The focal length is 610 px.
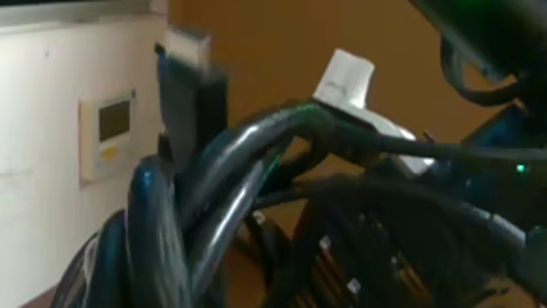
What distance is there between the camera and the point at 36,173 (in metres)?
0.780

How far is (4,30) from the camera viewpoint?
2.263ft

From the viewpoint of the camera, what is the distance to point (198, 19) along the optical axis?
0.999 meters

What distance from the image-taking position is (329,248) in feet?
0.895

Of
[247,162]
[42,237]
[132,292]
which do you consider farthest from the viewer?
[42,237]

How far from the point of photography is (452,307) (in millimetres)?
262

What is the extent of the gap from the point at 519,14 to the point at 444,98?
61.2 cm

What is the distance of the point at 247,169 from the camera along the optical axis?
0.110 meters

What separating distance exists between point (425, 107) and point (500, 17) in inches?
24.43

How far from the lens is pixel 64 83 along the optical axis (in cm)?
80.4

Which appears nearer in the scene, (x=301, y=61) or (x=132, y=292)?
(x=132, y=292)

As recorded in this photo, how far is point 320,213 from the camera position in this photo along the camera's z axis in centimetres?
27.3

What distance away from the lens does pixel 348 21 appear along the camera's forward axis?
89.6 cm

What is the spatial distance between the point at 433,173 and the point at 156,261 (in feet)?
0.722

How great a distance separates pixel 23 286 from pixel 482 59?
69.3 centimetres

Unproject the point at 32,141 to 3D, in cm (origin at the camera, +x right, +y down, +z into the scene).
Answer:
(-31.4, -1.4, 76.3)

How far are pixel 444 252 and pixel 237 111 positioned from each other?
2.530 ft

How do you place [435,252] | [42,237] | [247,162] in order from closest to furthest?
[247,162]
[435,252]
[42,237]

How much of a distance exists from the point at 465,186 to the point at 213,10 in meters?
0.765

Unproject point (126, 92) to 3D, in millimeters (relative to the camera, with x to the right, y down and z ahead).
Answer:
(-230, -95, 936)

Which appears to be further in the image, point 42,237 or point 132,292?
point 42,237

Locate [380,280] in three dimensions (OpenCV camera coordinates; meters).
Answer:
(0.041, 0.050, 0.263)
